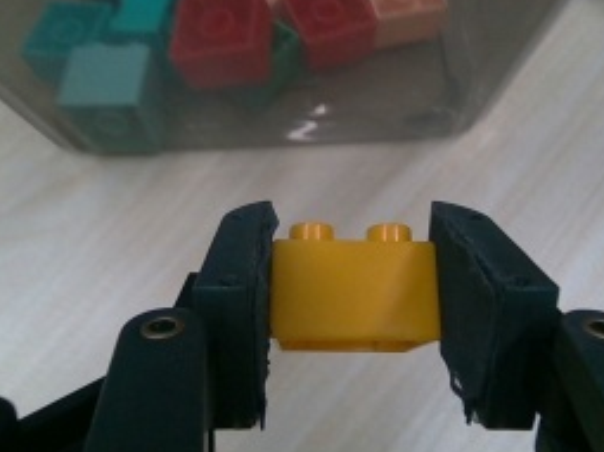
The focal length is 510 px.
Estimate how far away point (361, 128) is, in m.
0.209
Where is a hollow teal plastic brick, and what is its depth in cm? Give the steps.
Pixel: (110, 88)
Endpoints: (57, 102), (159, 97)
Span in the image = √((159 − 57)² + (102 − 97)²) = 102 px
Physical span ≈ 3.7 cm
Distance = focal length × physical span ÷ span in the image = 510 × 3.7 ÷ 102 = 18.5 cm
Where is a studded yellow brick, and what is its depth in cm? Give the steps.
Pixel: (351, 285)
Endpoints: (355, 242), (355, 349)
Span in the image = 349 − 242 = 107 px
Physical span ≈ 1.9 cm
Distance = focal length × physical span ÷ span in the image = 510 × 1.9 ÷ 107 = 9.1 cm
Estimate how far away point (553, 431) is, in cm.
7.1
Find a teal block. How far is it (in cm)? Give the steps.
Pixel: (72, 22)
Endpoints: (44, 13), (76, 44)
Span in the image = √((76 − 44)² + (44 − 13)²) = 45 px
Physical span ≈ 1.2 cm
Distance = focal length × physical span ÷ span in the image = 510 × 1.2 ÷ 45 = 13.6 cm
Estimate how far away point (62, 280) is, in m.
0.202
